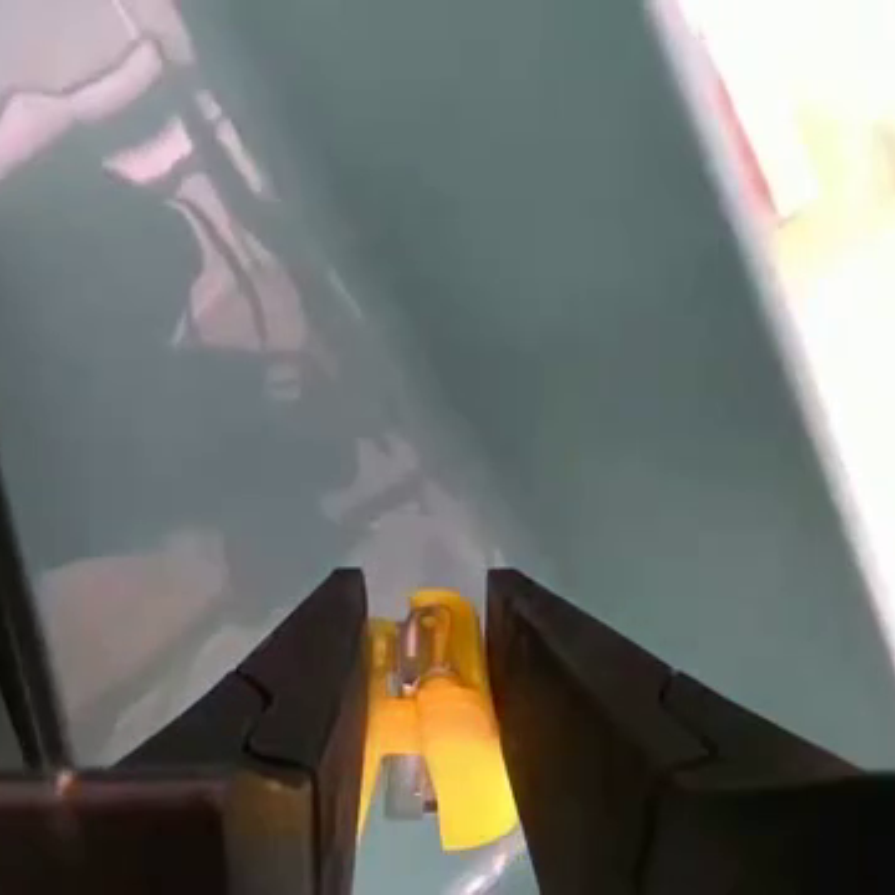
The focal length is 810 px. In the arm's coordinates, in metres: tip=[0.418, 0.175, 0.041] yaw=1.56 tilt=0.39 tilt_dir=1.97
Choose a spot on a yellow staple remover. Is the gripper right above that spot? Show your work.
Yellow staple remover: pixel (441, 749)
Going straight down, the gripper lands at: (421, 597)
Error right in the image ~ -0.005 m (measured in the arm's xy plane; from this camera angle, the point appears right of the landing spot)
Error up in the image ~ -0.013 m
Image right, in the arm's axes = (cos(yaw), sin(yaw)) = (cos(1.56), sin(1.56)) = (0.011, 1.000)
Image up, in the arm's axes = (-sin(yaw), cos(yaw)) = (-1.000, 0.011)
Move = error right * image right + error up * image up = -0.005 * (0.011, 1.000) + (-0.013) * (-1.000, 0.011) = (0.013, -0.005) m
Goal = tip + move = (0.418, 0.175) + (0.013, -0.005) = (0.431, 0.170) m
Length of the move = sqrt(0.013**2 + (-0.005)**2) = 0.014 m
Lined up (within 0.02 m)? 0.014 < 0.02, so yes
